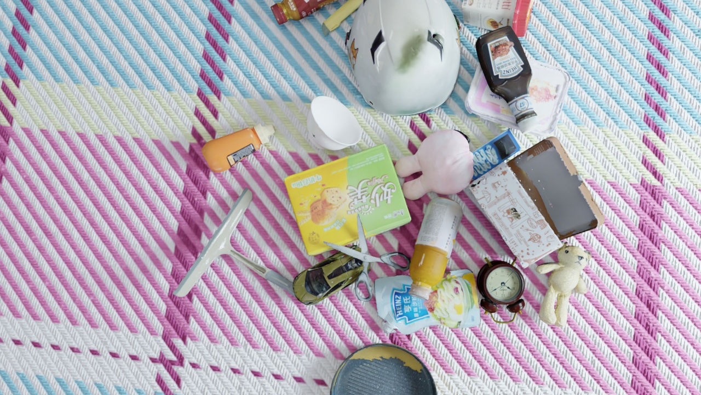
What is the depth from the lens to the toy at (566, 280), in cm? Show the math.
Edge pixels: (565, 243), (556, 326)
Real span across the view ≈ 15.2 cm
Apparent span = sqrt((565 - 556)^2 + (326 - 243)^2) = 83 px
Focal length ≈ 500 px
Depth = focal length * real span / apparent span = 500 * 15.2 / 83 = 91.6 cm
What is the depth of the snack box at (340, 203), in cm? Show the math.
Edge pixels: (294, 217), (399, 181)
Real span across the view ≈ 21.3 cm
Apparent span = sqrt((399 - 294)^2 + (217 - 181)^2) = 111 px
Depth = focal length * real span / apparent span = 500 * 21.3 / 111 = 95.9 cm
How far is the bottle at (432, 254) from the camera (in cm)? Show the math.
Edge pixels: (447, 198), (419, 297)
Real span across the view ≈ 19.0 cm
Apparent span = sqrt((447 - 419)^2 + (297 - 198)^2) = 103 px
Depth = focal length * real span / apparent span = 500 * 19.0 / 103 = 92.2 cm
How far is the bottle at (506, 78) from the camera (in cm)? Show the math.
Edge pixels: (491, 31), (530, 129)
Real span across the view ≈ 19.5 cm
Apparent span = sqrt((530 - 491)^2 + (129 - 31)^2) = 105 px
Depth = focal length * real span / apparent span = 500 * 19.5 / 105 = 92.9 cm
